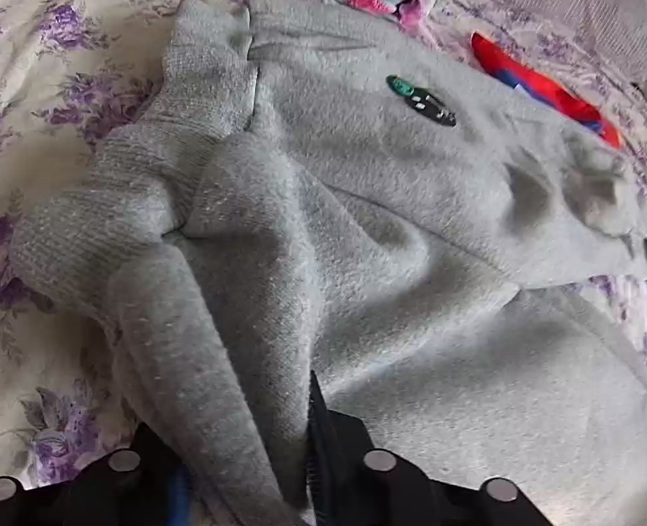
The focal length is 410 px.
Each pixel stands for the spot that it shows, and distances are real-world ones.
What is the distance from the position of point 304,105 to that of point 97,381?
144 millimetres

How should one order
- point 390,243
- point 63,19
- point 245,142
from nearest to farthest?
point 245,142 → point 390,243 → point 63,19

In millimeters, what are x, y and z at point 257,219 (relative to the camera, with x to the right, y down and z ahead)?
(-19, -13, 118)

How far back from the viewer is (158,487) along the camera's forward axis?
67 millimetres

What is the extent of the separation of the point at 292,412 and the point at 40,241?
3.07 inches

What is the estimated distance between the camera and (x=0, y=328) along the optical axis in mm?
100

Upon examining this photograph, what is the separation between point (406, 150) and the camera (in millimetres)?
186

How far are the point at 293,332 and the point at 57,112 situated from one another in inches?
6.15

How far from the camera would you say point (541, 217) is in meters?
0.218

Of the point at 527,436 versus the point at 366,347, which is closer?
the point at 366,347

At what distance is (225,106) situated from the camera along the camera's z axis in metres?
0.153

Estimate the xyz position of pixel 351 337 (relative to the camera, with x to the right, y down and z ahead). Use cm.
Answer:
(1.0, 2.5, 13.6)

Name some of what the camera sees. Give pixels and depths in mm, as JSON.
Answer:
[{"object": "grey pants", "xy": [384, 261], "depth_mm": 151}]

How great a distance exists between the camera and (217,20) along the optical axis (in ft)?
0.602

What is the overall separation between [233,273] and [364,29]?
208mm

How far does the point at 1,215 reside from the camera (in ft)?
0.389

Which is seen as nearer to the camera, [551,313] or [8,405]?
[8,405]

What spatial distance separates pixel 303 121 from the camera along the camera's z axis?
0.175 metres
